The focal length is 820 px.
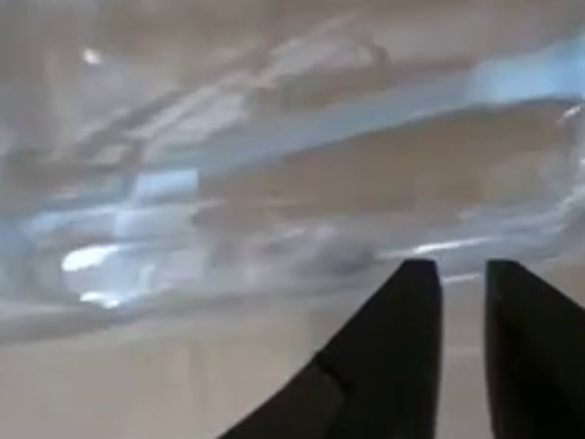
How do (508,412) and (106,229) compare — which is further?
(106,229)

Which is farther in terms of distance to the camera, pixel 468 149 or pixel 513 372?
pixel 468 149

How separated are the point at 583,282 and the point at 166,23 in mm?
124

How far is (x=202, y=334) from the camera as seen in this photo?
21.6cm

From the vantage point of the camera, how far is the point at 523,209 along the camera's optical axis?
19.6cm

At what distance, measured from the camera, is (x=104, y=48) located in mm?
185

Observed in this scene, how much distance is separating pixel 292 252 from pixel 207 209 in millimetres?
23

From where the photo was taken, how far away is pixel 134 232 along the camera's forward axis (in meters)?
0.196

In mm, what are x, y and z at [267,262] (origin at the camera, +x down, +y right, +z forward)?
(10, -6, 199)

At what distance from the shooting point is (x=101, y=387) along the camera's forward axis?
22.2cm

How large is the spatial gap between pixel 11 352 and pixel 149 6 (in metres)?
0.098

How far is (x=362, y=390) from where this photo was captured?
2.80 inches

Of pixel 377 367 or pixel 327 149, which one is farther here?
pixel 327 149

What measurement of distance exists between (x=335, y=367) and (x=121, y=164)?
127mm

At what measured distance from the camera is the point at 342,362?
7.6 cm

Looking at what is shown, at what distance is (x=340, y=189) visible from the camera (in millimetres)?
194

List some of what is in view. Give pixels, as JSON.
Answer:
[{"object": "clear bottle", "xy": [234, 99]}]

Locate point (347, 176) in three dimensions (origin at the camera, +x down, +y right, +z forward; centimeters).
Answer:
(-1.0, 1.3, 19.3)
